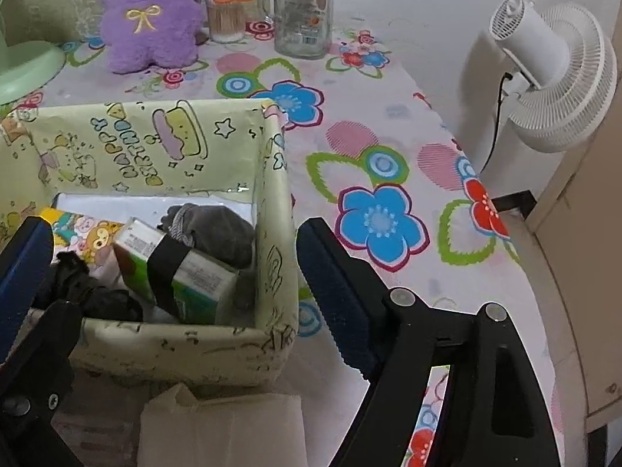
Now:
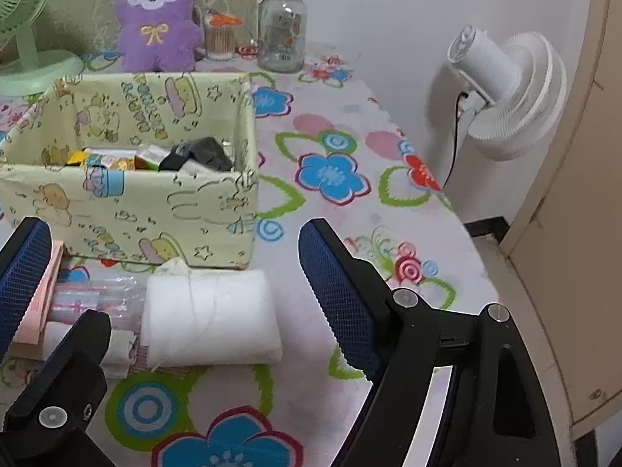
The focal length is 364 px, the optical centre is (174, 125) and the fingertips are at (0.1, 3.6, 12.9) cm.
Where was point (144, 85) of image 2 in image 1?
[123, 121]
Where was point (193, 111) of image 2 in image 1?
[196, 153]
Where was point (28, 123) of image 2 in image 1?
out of view
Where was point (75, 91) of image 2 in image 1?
[32, 130]
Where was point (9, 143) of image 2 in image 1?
out of view
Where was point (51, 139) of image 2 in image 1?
[6, 203]
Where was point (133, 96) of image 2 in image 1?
[110, 135]
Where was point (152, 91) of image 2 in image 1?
[135, 128]
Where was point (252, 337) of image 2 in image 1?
out of view
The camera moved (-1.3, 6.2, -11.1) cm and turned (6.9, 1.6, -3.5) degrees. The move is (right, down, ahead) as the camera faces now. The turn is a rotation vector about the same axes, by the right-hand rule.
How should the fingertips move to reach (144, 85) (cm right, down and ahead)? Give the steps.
Match in image 1: (123, 121)
Lens distortion: small
With the camera's turn undone = (123, 121) rotated by (-6.9, -1.6, 3.5) degrees = (111, 162)
Disparity in y = 162 - 85 = 77 px
Pixels from centre = 162 - 125 = 37 px
Depth = (focal length * move down - pixels from centre * move ahead) / disparity = (364 * 6.2 - 37 * (-11.1)) / 77 = (2256.8 - (-410.7)) / 77 = 2667.5 / 77 = 34.6 cm
Right of the camera = (x - centre x) * depth / focal length = (144 - 174) * 34.6 / 364 = -2.9 cm
Down from the camera = (y - centre y) * depth / focal length = (85 - 125) * 34.6 / 364 = -3.8 cm
Offset = (right, down, depth) - fingertips = (-2.9, -3.8, 34.6) - (0.1, 3.6, 12.9) = (-3.0, -7.4, 21.7) cm
Between the fingers? no
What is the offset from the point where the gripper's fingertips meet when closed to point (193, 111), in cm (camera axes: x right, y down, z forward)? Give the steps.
Match in image 1: (196, 153)
Lens distortion: small
With the camera's turn undone = (196, 153) rotated by (-6.9, -1.6, 3.5) degrees = (183, 199)
Disparity in y = 199 - 111 = 88 px
Pixels from centre = 199 - 125 = 74 px
Depth = (focal length * move down - pixels from centre * move ahead) / disparity = (364 * 6.2 - 74 * (-11.1)) / 88 = (2256.8 - (-821.4)) / 88 = 3078.2 / 88 = 35.0 cm
Right of the camera = (x - centre x) * depth / focal length = (193 - 174) * 35.0 / 364 = 1.8 cm
Down from the camera = (y - centre y) * depth / focal length = (111 - 125) * 35.0 / 364 = -1.3 cm
Offset = (right, down, depth) - fingertips = (1.8, -1.3, 35.0) - (0.1, 3.6, 12.9) = (1.7, -4.9, 22.1) cm
Between the fingers? no
